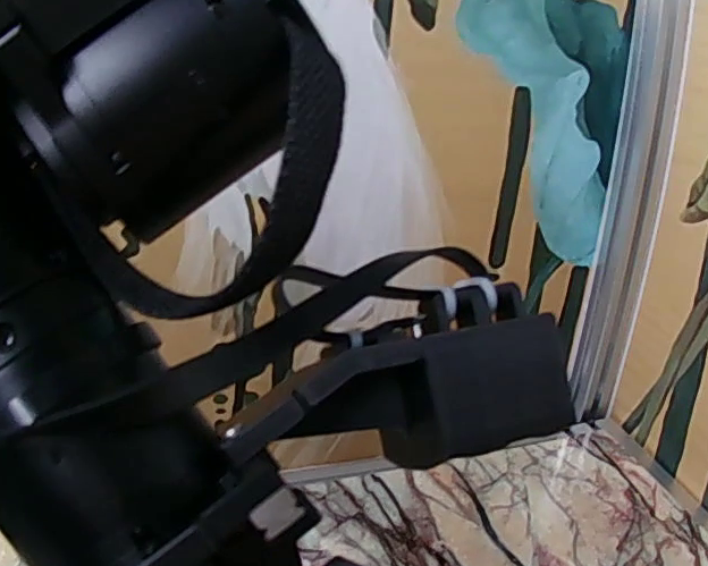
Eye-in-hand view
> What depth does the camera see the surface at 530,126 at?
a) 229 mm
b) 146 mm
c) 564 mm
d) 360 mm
c
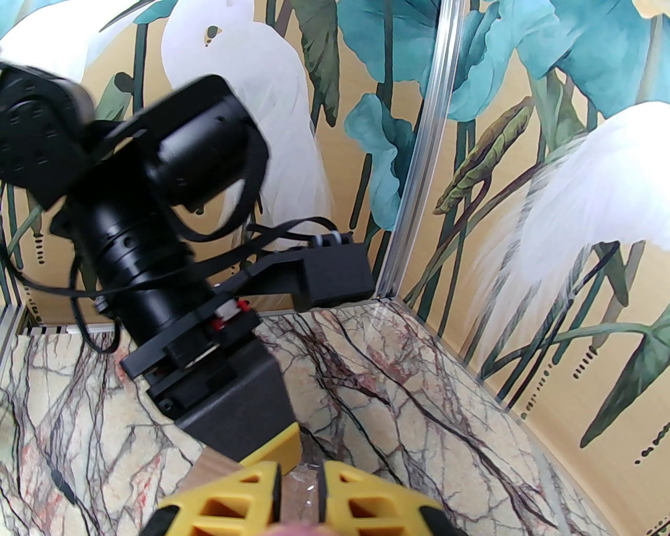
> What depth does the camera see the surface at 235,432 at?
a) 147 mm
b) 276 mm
a
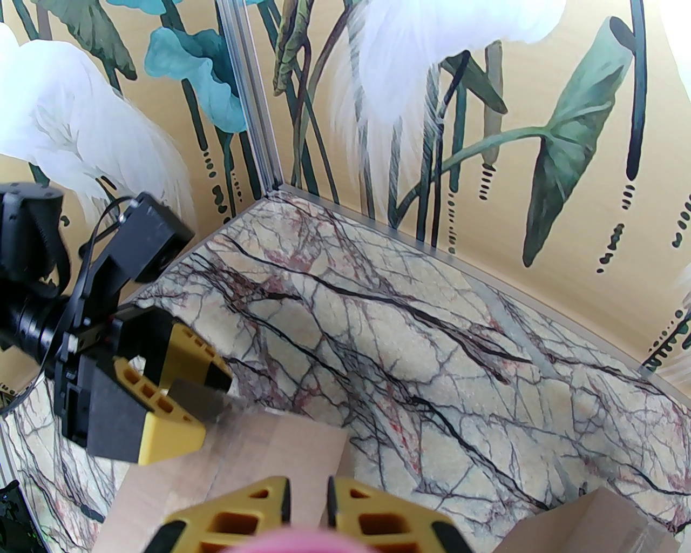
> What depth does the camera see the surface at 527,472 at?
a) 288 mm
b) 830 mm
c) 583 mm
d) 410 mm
a
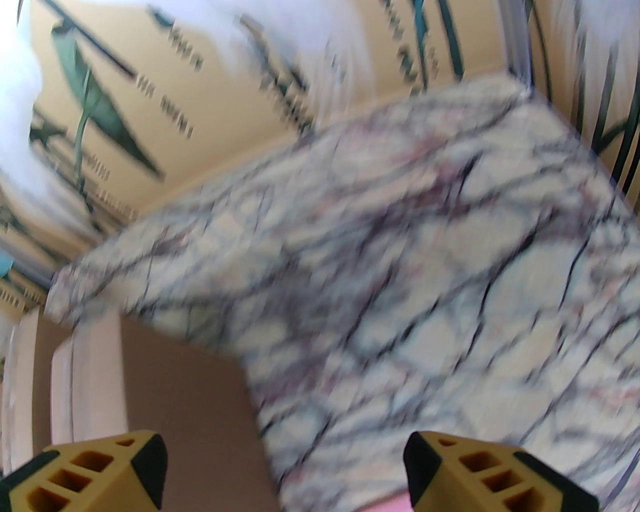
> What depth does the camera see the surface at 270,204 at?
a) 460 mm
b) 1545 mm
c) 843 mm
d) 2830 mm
a
